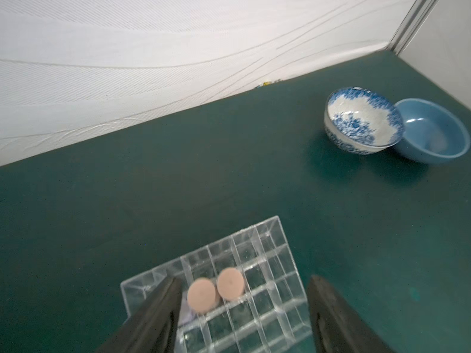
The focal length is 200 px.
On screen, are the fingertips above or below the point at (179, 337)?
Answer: above
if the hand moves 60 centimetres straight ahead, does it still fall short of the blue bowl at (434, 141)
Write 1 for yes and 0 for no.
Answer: 0
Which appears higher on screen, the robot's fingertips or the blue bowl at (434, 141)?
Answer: the blue bowl at (434, 141)
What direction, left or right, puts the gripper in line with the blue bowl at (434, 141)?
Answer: right
